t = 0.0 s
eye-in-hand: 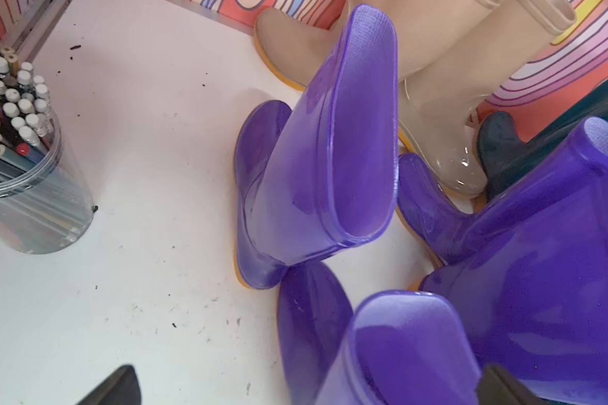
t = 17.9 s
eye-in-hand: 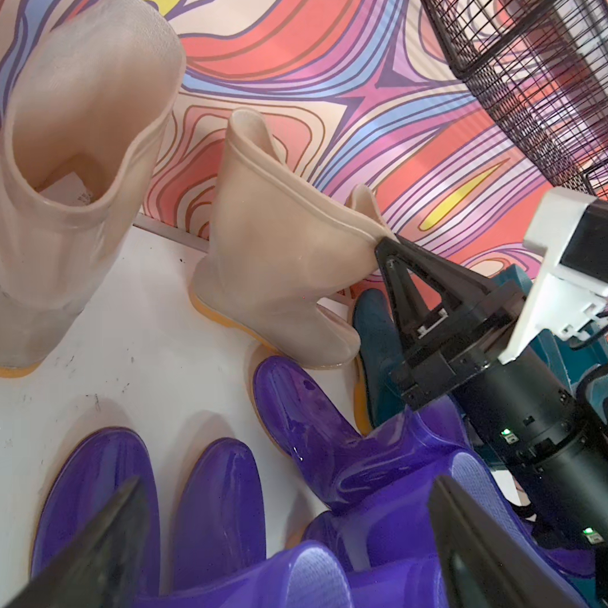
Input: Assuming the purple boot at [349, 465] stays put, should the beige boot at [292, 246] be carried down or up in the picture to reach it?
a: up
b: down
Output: b
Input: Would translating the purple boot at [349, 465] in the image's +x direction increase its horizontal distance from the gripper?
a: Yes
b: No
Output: a
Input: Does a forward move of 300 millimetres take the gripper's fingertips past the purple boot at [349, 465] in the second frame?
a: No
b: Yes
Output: b
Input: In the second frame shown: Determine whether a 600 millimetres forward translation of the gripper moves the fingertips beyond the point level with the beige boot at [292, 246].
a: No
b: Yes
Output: b
